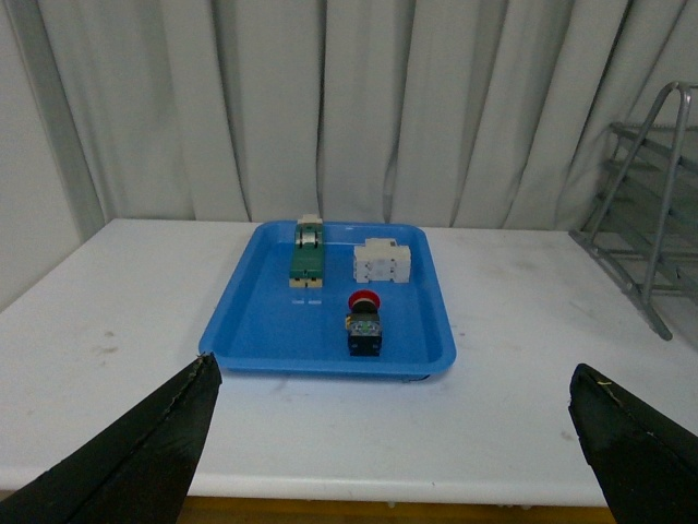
Prompt: depth from camera for the button seen at 364,322
Response: approx. 476 mm

Prompt: depth from camera for point 409,50
Response: approx. 602 mm

Prompt: depth from camera for point 486,352
Response: approx. 488 mm

Prompt: depth from camera for point 217,211
Response: approx. 750 mm

Prompt: depth from camera for point 218,88
Response: approx. 635 mm

Prompt: depth from camera for point 276,381
Response: approx. 444 mm

Prompt: What depth would a depth sensor at the camera report for point 374,394?
Response: approx. 431 mm

Prompt: Compute the depth of point 313,289 in camera coordinates.
Response: approx. 589 mm

